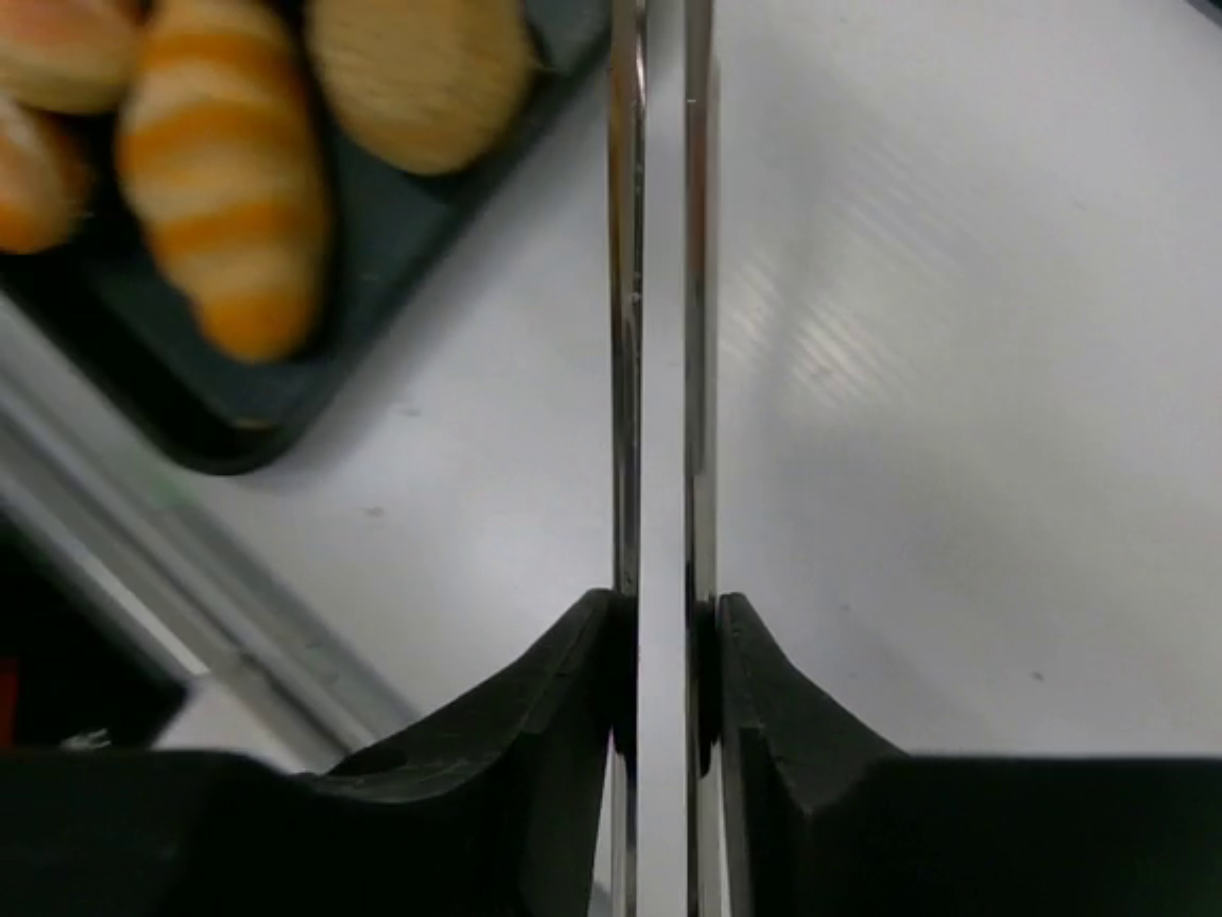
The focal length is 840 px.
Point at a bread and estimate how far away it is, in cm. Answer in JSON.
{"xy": [219, 149], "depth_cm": 25.5}
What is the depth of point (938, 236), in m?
0.26
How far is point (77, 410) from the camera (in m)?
0.32
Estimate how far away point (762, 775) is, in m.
0.07
